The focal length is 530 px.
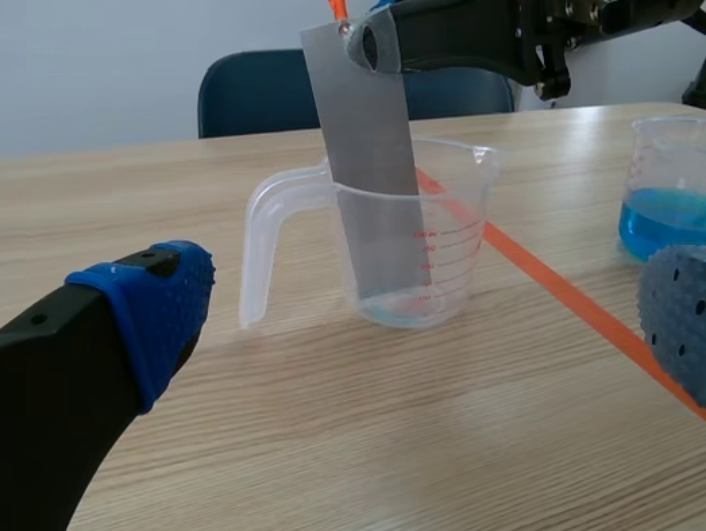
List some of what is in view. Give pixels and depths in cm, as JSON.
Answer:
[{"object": "plate", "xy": [367, 156], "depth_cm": 26.0}]

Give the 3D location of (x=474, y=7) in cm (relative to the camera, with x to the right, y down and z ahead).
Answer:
(5.1, -10.8, 22.1)

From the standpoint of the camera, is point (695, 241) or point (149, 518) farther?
point (695, 241)

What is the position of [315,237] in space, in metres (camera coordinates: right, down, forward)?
(-0.028, -0.021, 0.406)

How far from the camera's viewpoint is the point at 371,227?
261 mm

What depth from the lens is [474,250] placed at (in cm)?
28.8

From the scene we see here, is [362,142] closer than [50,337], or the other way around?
[50,337]

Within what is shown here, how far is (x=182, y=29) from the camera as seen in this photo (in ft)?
3.112

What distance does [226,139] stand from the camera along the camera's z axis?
0.633 metres

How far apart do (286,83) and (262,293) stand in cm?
53.4

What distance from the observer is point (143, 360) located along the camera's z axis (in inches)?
3.58

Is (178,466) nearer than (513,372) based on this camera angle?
Yes

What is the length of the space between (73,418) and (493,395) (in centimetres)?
21.2

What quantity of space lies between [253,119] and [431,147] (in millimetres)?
498

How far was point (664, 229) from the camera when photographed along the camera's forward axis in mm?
342

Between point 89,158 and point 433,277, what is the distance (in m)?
0.446

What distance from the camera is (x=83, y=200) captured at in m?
0.467

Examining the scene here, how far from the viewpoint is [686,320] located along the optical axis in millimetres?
92
